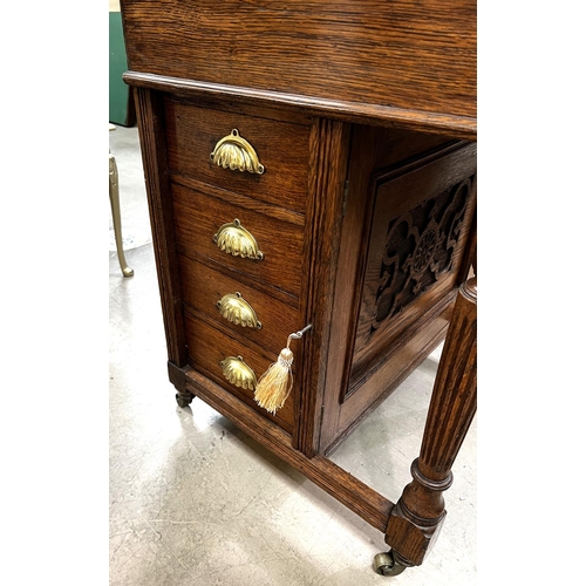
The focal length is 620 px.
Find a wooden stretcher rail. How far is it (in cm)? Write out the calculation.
Pixel: (295, 458)
Opposite edges: (185, 374), (387, 519)
Span in pixels = √((387 - 185)² + (519 - 374)²) = 249 px
Actual span ≈ 45.1 cm
Distance from the camera = focal length · actual span / span in pixels = 620 · 45.1 / 249 = 112.3 cm
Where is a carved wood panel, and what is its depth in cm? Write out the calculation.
Pixel: (413, 252)
Opposite edges: (342, 400), (450, 147)
Span in pixels = √((450 - 342)² + (400 - 147)²) = 275 px
Actual span ≈ 52.7 cm
Distance from the camera = focal length · actual span / span in pixels = 620 · 52.7 / 275 = 118.8 cm
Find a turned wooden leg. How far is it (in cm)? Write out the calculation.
Pixel: (440, 437)
Opposite edges: (407, 564), (475, 278)
Span in pixels = √((475 - 407)² + (564 - 278)²) = 294 px
Actual span ≈ 43.8 cm
Distance from the camera = focal length · actual span / span in pixels = 620 · 43.8 / 294 = 92.4 cm
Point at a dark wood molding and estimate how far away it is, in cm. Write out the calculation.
Pixel: (315, 106)
Opposite edges: (122, 77), (474, 130)
Span in pixels = √((474 - 122)² + (130 - 77)²) = 356 px
Actual span ≈ 44.9 cm
Distance from the camera = focal length · actual span / span in pixels = 620 · 44.9 / 356 = 78.2 cm
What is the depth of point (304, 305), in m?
0.981
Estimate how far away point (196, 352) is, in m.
1.280
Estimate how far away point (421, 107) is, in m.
0.740
